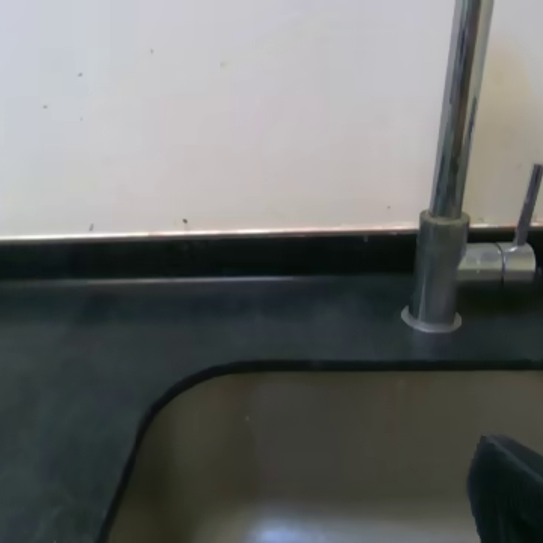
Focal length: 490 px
With sorted(objs, key=lambda o: -o.x), would the tap appear after or before a detection at the image's centre column? Before
If the tap were pushed a little toward the left edge of the frame, would it get farther from the centre? No
